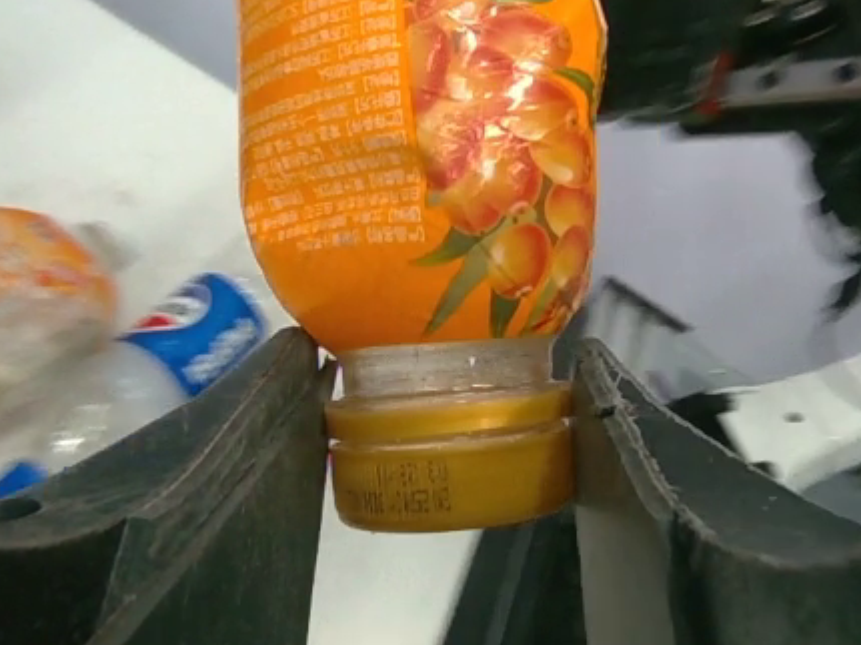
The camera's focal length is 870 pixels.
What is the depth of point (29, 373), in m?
0.428
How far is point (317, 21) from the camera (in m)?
0.123
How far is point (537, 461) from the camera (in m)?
0.124
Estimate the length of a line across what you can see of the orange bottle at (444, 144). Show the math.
Actual size ~ 5.4 cm
Edge pixels: (240, 149), (592, 142)
Size in the image = sqrt((592 - 240)**2 + (149 - 142)**2) = 352 px
